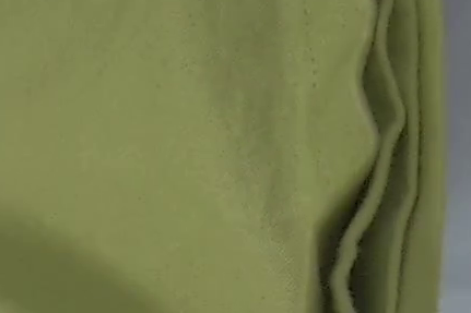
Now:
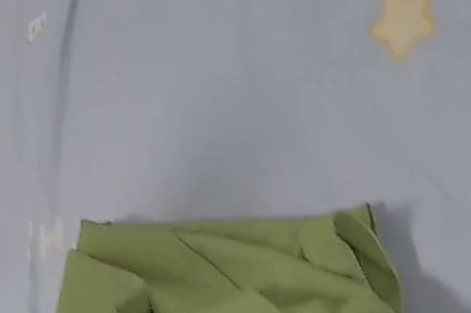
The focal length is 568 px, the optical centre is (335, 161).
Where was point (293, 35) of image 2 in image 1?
out of view
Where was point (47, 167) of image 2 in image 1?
out of view
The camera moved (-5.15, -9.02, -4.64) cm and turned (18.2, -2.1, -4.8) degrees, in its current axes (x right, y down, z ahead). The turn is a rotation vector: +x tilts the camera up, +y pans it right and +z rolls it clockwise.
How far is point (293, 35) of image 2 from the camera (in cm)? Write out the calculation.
In image 1: out of view, so can't triangulate
Depth by eye ≈ 30.5 cm
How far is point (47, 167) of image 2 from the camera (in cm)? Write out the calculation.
In image 1: out of view, so can't triangulate
Depth by eye ≈ 45.1 cm
